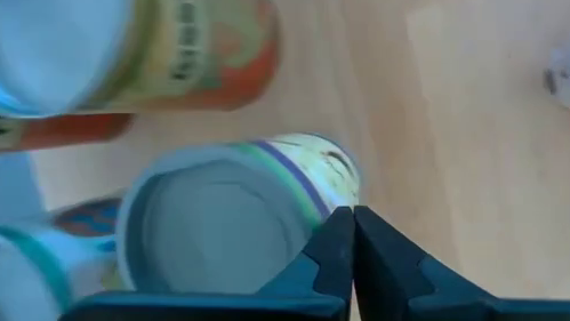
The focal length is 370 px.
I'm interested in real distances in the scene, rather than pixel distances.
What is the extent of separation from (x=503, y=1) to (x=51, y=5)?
29.2cm

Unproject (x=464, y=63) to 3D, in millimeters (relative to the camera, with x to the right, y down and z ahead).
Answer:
(142, -77, 281)

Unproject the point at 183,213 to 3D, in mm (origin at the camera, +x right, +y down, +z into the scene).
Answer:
(-32, 17, 121)

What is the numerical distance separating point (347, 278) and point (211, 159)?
6.2cm

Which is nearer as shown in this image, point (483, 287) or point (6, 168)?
point (483, 287)

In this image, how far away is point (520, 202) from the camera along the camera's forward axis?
281mm

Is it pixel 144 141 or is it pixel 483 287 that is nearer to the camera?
pixel 483 287

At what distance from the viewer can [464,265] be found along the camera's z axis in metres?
0.303

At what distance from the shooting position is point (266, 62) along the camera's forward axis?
172 millimetres

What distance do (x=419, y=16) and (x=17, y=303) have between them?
30.3cm

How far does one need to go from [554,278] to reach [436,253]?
9.3 cm

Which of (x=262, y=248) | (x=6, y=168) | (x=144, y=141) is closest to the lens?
(x=262, y=248)

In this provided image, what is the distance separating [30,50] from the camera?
0.329 ft

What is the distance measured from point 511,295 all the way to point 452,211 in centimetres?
8.5

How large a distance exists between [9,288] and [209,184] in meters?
0.092

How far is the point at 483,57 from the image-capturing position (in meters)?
0.276

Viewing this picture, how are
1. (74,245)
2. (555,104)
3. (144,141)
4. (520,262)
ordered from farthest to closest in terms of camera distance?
(144,141) → (520,262) → (555,104) → (74,245)

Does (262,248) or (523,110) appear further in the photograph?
(523,110)

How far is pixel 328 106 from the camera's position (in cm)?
32.4

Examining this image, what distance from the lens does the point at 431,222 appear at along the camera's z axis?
1.010 feet

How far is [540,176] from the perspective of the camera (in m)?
0.273

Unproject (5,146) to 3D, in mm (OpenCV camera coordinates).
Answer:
(-117, -6, 165)

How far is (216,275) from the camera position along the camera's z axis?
0.120 m
